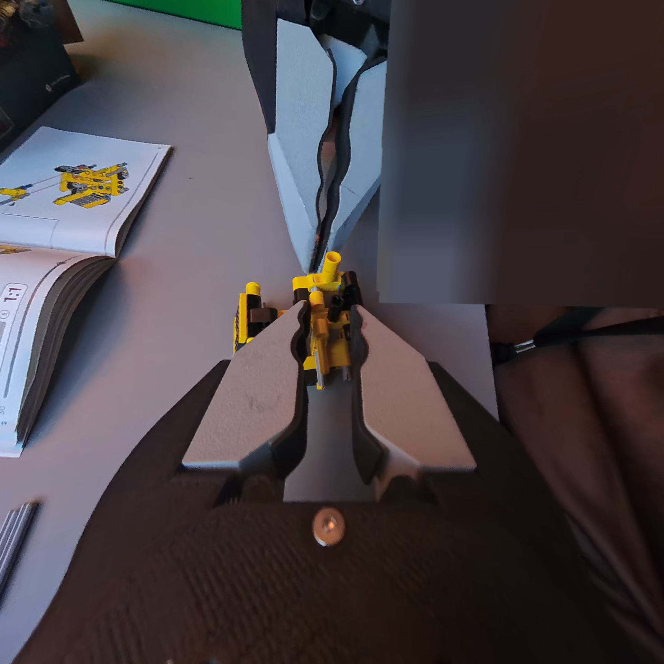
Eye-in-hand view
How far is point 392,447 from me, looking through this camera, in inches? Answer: Approximately 2.6 in.
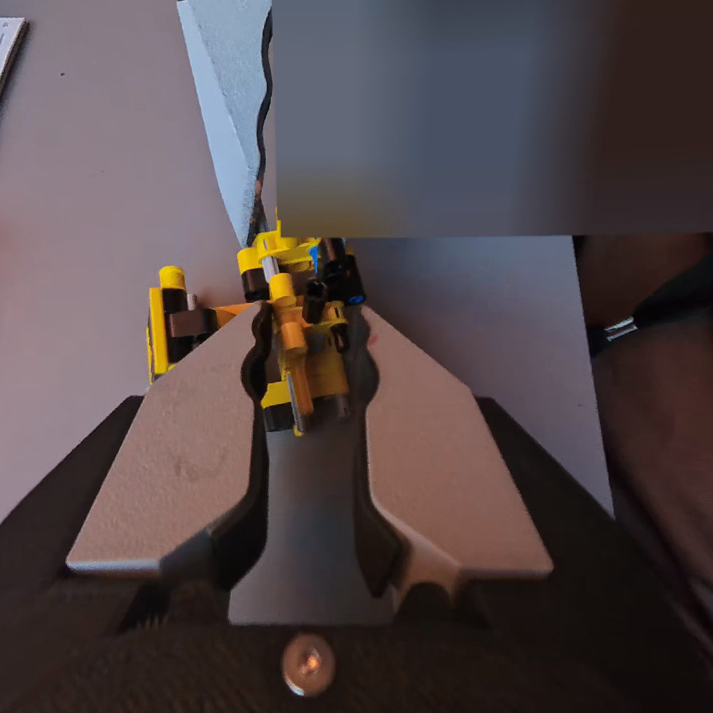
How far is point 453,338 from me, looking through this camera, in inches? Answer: Approximately 7.2 in.
